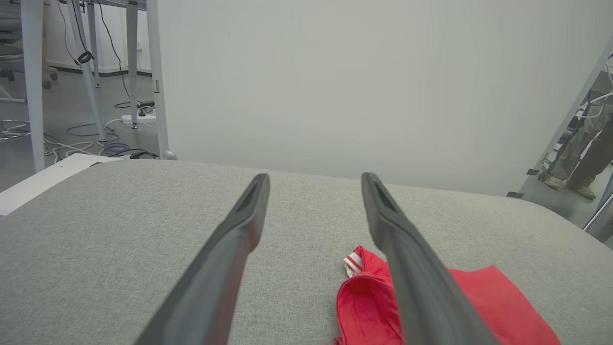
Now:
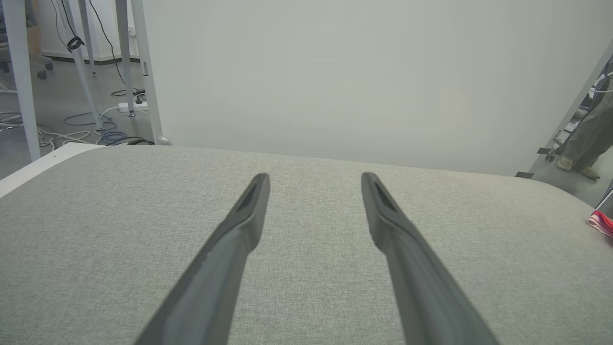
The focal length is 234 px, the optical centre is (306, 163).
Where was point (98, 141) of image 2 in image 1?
[101, 152]
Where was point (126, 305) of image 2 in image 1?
[149, 309]
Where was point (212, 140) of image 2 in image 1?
[217, 155]
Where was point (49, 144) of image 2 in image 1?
[52, 154]
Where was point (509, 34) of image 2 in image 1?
[497, 64]
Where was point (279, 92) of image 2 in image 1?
[283, 112]
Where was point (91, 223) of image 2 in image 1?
[112, 233]
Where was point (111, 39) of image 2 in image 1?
[119, 53]
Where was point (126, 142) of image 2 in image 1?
[129, 153]
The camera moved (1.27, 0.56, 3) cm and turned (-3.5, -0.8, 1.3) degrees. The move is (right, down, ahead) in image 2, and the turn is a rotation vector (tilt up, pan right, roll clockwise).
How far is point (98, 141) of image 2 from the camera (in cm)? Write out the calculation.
Same point in image 1: (101, 152)
Lens distortion: too large to triangulate
Depth ~ 111.5 cm
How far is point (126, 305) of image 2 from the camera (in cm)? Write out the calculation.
Same point in image 1: (149, 309)
Lens distortion: too large to triangulate
Depth ~ 18.9 cm
